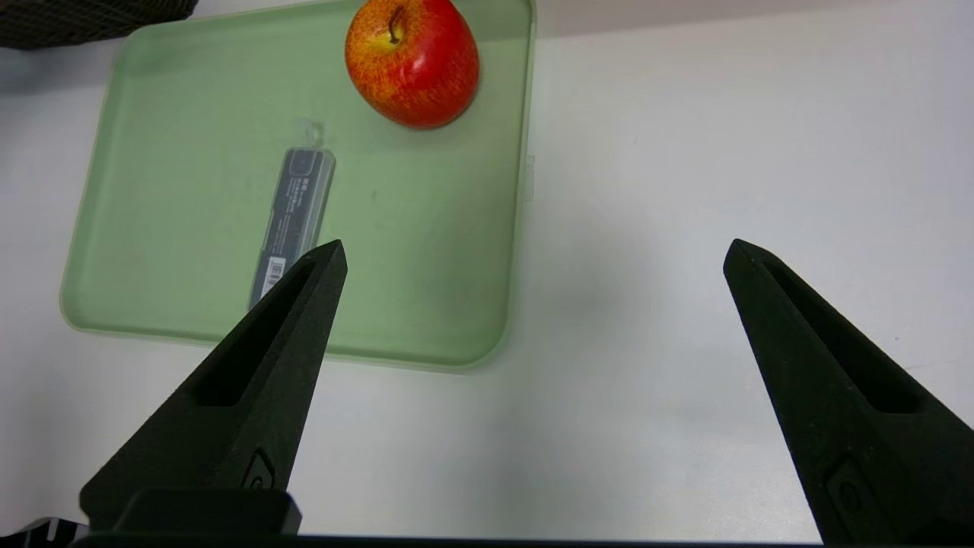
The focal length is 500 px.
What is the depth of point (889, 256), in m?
0.26
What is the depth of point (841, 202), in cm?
26.6
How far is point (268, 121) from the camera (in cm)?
38.7
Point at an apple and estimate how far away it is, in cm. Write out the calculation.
Location: (411, 46)
Edge pixels: (346, 64), (479, 64)
Apparent span = 479 - 346 = 133 px
Physical span ≈ 8.0 cm
Depth = focal length × physical span / apparent span = 500 × 8.0 / 133 = 30.1 cm
